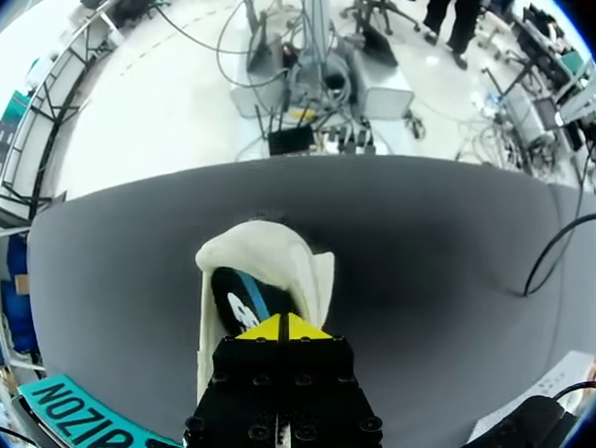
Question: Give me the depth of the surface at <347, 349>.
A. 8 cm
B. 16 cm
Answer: A

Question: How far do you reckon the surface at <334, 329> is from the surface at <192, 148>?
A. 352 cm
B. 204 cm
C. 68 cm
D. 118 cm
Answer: D

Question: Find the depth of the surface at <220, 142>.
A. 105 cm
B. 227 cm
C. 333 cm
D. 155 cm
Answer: A

